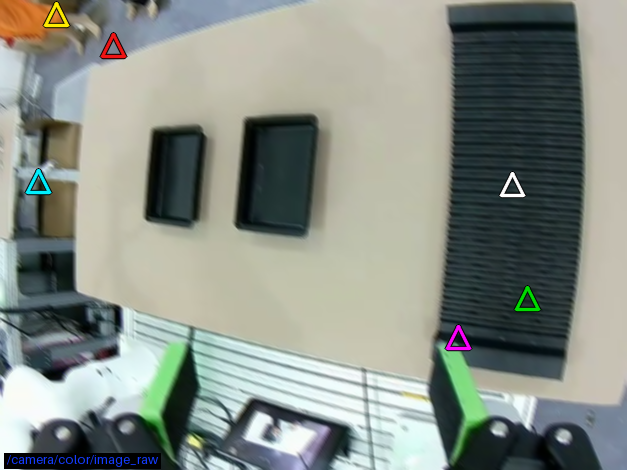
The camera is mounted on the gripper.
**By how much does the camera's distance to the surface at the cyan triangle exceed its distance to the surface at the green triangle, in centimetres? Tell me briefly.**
Approximately 153.1 centimetres.

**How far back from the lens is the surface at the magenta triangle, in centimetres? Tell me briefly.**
It's 55.4 centimetres away.

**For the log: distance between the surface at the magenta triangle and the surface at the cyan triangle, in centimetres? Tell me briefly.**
Estimated: 228.9 centimetres.

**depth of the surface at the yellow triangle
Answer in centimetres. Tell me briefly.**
The surface at the yellow triangle sits about 215.8 centimetres away.

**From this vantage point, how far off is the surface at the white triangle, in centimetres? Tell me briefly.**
Close to 52.1 centimetres.

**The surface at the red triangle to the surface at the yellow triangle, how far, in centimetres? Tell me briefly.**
Best guess: 45.4 centimetres.

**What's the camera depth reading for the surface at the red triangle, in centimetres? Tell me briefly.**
235.3 centimetres from the camera.

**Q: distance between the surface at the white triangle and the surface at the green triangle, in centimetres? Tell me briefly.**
About 14.7 centimetres apart.

